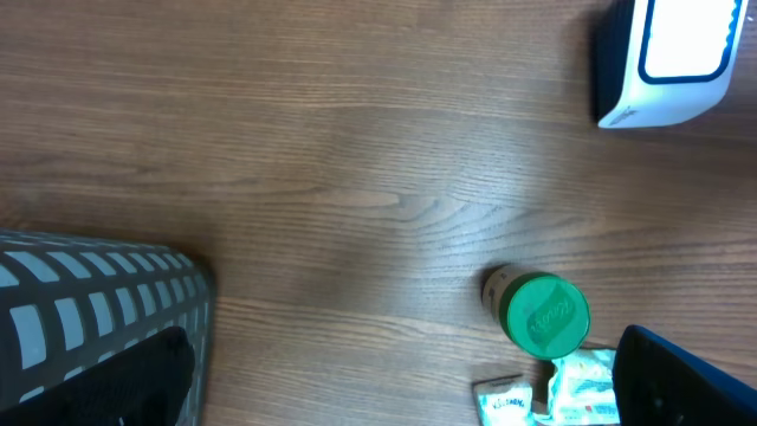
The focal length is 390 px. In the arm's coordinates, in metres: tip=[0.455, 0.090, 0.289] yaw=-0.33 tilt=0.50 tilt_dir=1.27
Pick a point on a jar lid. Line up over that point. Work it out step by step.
Jar lid: at (545, 315)
Going straight down, the gripper lands at: (382, 260)
Offset right in the image: about 0.129 m
Offset up in the image: about -0.034 m
Image right, in the arm's axes = (cos(yaw), sin(yaw)) = (cos(-0.33), sin(-0.33)) = (0.946, -0.324)
Image up, in the arm's axes = (-sin(yaw), cos(yaw)) = (0.324, 0.946)
Move = offset right * image right + offset up * image up = 0.129 * (0.946, -0.324) + (-0.034) * (0.324, 0.946) = (0.111, -0.074) m
Target = tip + move = (0.455, 0.090) + (0.111, -0.074) = (0.566, 0.016) m
Length of the move = sqrt(0.111^2 + (-0.074)^2) = 0.133 m
Lined up before moving (within 0.02 m)? 0.133 >= 0.02, so no
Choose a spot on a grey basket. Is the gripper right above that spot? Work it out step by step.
Grey basket: at (96, 291)
Going straight down, the gripper lands at: (382, 260)
Offset right in the image: about -0.150 m
Offset up in the image: about -0.005 m
Image right, in the arm's axes = (cos(yaw), sin(yaw)) = (cos(-0.33), sin(-0.33)) = (0.946, -0.324)
Image up, in the arm's axes = (-sin(yaw), cos(yaw)) = (0.324, 0.946)
Move = offset right * image right + offset up * image up = -0.150 * (0.946, -0.324) + (-0.005) * (0.324, 0.946) = (-0.144, 0.044) m
Target = tip + move = (0.455, 0.090) + (-0.144, 0.044) = (0.311, 0.134) m
Length of the move = sqrt((-0.144)^2 + 0.044^2) = 0.151 m
Lined up (within 0.02 m)? 0.151 >= 0.02, so no
